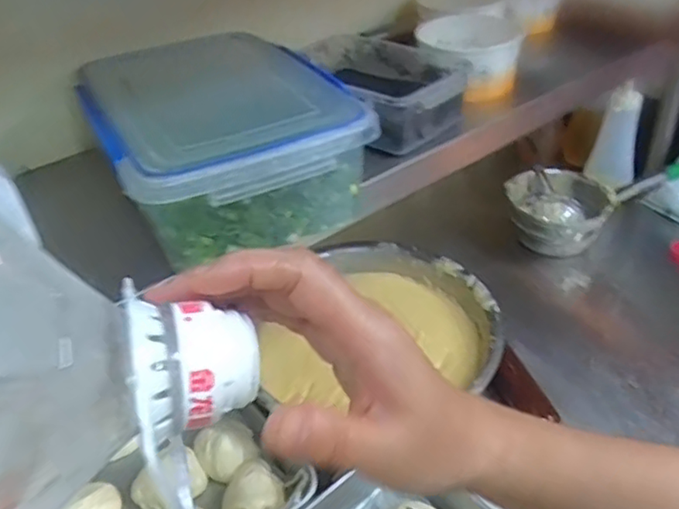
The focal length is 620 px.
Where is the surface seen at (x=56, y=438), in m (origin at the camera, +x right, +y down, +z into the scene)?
(-0.084, 0.054, 0.182)

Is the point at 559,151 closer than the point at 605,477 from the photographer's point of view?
No

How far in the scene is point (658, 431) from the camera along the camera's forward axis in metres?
0.711

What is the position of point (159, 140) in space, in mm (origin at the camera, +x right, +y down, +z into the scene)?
(-145, -91, 494)

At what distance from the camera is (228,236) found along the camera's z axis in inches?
19.44

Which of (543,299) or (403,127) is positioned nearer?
(403,127)

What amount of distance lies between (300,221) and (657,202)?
77.8cm

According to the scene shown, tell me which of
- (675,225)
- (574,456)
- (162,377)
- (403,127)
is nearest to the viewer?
(162,377)

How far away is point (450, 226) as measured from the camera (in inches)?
43.15

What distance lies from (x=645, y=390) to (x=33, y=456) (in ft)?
2.464

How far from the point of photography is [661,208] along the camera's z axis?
1.047 metres

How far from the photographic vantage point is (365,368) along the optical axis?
240 mm

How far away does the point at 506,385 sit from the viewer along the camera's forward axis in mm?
719

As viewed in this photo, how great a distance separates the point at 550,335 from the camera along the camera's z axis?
0.878m

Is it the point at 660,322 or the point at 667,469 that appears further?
the point at 660,322

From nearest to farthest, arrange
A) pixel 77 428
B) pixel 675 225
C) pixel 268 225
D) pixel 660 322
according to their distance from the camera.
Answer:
pixel 77 428 → pixel 268 225 → pixel 660 322 → pixel 675 225

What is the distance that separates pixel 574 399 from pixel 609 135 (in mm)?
480

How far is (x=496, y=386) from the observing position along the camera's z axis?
0.717 meters

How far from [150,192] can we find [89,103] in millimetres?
169

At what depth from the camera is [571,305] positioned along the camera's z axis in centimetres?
90.6

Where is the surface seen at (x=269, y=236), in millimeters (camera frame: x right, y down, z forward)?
(-58, -15, 518)

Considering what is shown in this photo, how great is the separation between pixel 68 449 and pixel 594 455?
0.240 m

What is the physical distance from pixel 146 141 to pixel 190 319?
30.6 cm
